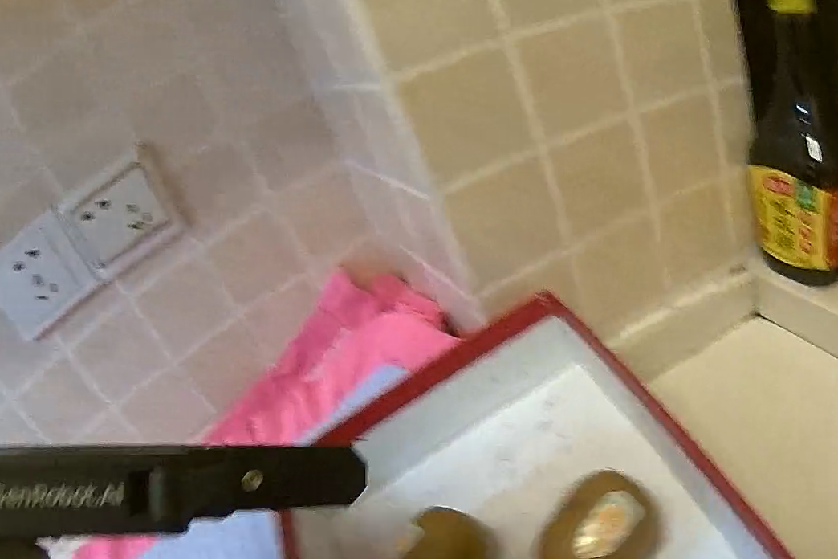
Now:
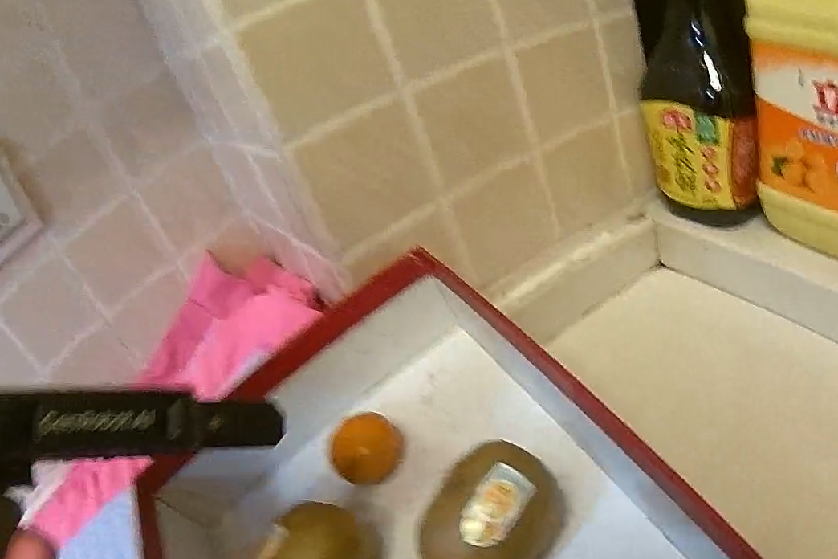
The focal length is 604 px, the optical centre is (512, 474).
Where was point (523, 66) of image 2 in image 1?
[646, 128]
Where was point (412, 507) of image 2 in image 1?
[531, 519]
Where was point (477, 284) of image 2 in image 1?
[594, 324]
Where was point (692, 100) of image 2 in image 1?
[794, 170]
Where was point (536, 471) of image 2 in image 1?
[641, 497]
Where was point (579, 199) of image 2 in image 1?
[688, 251]
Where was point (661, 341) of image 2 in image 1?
[752, 387]
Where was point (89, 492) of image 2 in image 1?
hidden
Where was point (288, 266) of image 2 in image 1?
[415, 285]
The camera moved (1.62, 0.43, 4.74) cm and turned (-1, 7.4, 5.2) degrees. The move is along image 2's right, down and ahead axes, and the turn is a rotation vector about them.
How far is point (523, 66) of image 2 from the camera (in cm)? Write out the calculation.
In image 1: (646, 128)
Lens distortion: too large to triangulate
Estimated depth ≈ 30.2 cm
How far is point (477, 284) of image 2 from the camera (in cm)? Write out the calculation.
In image 1: (594, 324)
Lens distortion: small
Corrected for the turn = (594, 324) rotated by (1, -7.4, -5.2) degrees = (501, 311)
Disparity in y = 311 - 284 = 27 px
Pixels from centre = 311 - 474 = -163 px
Depth = (focal length × move down - pixels from centre × move ahead) / disparity = (604 × 0.43 - (-163) × 4.74) / 27 = (259.72 - (-772.62)) / 27 = 1032.34 / 27 = 38.2 cm
